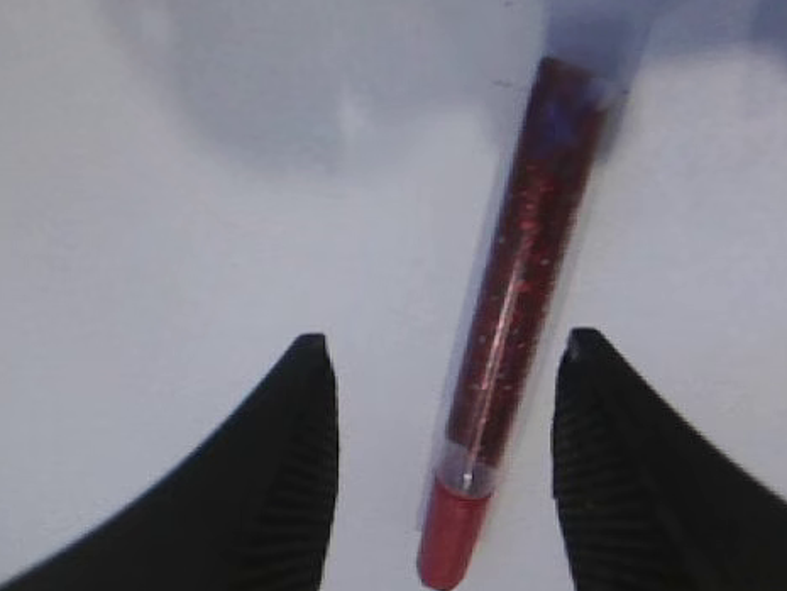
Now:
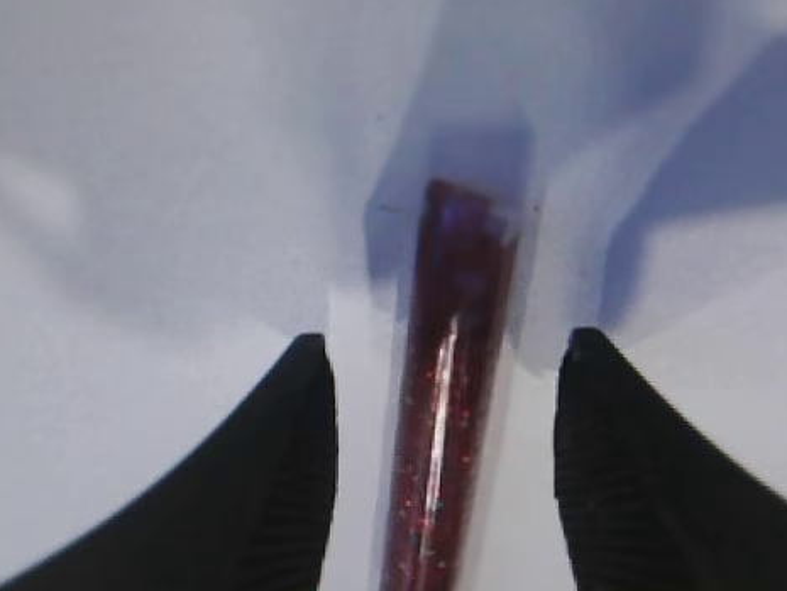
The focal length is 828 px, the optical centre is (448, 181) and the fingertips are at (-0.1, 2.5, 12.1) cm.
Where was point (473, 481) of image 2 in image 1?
[532, 353]
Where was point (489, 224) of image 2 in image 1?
[589, 92]
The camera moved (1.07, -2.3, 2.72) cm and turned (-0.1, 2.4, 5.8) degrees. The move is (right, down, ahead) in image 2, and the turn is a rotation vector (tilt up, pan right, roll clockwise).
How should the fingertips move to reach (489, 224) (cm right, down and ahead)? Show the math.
Same point in image 1: (589, 92)
Lens distortion: small
Corrected for the turn = (589, 92) rotated by (0.1, -2.4, -5.8) degrees = (544, 79)
Shift in y = 79 - 224 = -145 px
Pixels from centre = 79 - 181 = -102 px
Depth = (focal length * move down - pixels from centre * move ahead) / shift = (828 * (-2.3) - (-102) * 2.72) / (-145) = (-1904.4 - (-277.44)) / (-145) = -1626.96 / (-145) = 11.2 cm
Right of the camera = (x - centre x) * depth / focal length = (489 - 448) * 11.2 / 828 = 0.6 cm
Down from the camera = (y - centre y) * depth / focal length = (224 - 181) * 11.2 / 828 = 0.6 cm
Offset = (right, down, depth) - fingertips = (0.6, 0.6, 11.2) - (-0.1, 2.5, 12.1) = (0.7, -1.9, -0.9) cm
Between the fingers? no
